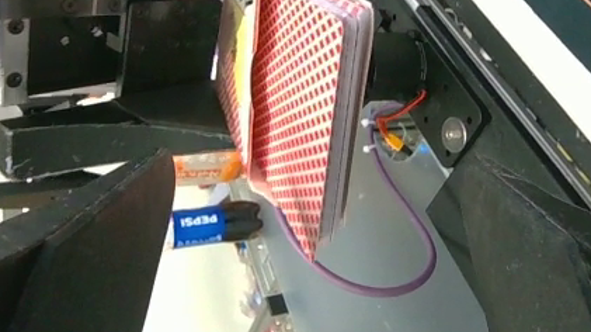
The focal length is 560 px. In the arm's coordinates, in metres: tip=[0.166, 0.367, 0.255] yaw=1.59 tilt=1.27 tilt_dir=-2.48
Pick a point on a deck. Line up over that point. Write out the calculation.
Deck: pixel (303, 109)
Going straight down, the gripper lands at: (317, 161)
Offset right in the picture ≈ -0.001 m
Offset up in the picture ≈ 0.014 m
Picture right, in the arm's axes = (cos(yaw), sin(yaw)) = (cos(1.59), sin(1.59)) = (-0.019, 1.000)
Picture up, in the arm's axes = (-sin(yaw), cos(yaw)) = (-1.000, -0.019)
Move = offset right · picture right + offset up · picture up = -0.001 · (-0.019, 1.000) + 0.014 · (-1.000, -0.019) = (-0.014, -0.001) m
Goal = tip + move = (0.166, 0.367) + (-0.014, -0.001) = (0.152, 0.366) m
Length of the move = √((-0.014)² + (-0.001)²) = 0.014 m
Lined up to begin with (within 0.02 m)? 0.014 < 0.02, so yes
